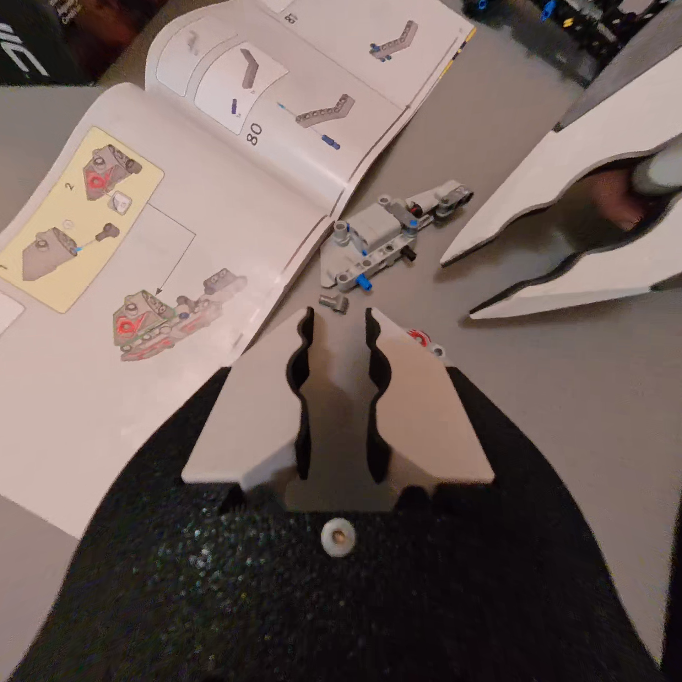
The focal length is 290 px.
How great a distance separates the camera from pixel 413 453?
0.068 m

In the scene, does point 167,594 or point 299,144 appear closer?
point 167,594

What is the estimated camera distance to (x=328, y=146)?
15.6cm

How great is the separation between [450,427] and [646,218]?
0.422 feet

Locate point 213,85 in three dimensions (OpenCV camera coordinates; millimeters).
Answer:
(-67, -135, 151)

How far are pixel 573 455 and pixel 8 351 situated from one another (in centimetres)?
30.3

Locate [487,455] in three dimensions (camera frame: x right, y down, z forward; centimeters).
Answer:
(3.5, 2.7, 6.8)

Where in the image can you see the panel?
[424, 341]

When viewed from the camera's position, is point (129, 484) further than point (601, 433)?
No

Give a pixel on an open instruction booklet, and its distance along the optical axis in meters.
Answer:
(184, 221), 0.144 meters

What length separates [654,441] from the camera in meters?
0.183

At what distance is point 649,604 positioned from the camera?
0.547ft

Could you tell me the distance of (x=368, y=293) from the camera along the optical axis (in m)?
0.167

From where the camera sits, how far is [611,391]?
0.183m

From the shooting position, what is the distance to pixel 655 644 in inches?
6.44

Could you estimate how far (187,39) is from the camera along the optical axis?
0.150m

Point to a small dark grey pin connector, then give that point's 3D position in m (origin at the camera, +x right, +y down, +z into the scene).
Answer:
[334, 303], at (-0.004, -0.021, 0.157)

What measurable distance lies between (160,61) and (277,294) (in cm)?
13.7

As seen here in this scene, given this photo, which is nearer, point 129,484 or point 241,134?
point 129,484
